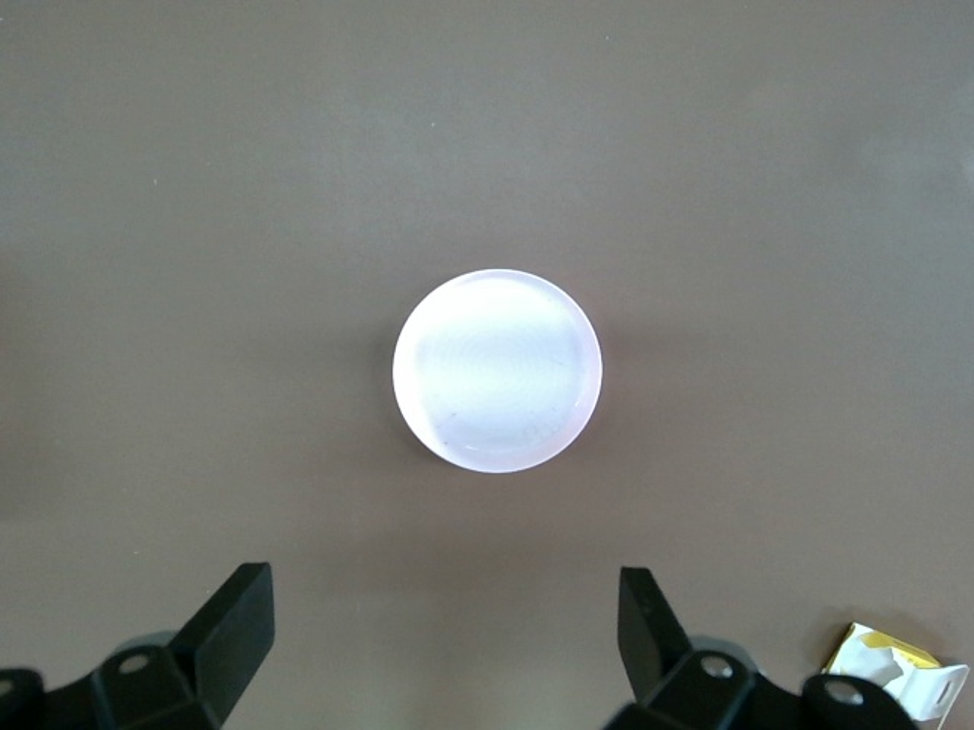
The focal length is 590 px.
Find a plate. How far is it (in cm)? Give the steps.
Pixel: (498, 356)
Edges: (393, 371), (601, 371)
Span in pixels = 601 - 393 = 208 px
True span ≈ 18.6 cm
Distance = focal length * true span / span in pixels = 590 * 18.6 / 208 = 52.8 cm
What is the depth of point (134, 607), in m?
0.582
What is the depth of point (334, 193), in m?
0.505
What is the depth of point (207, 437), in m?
0.547
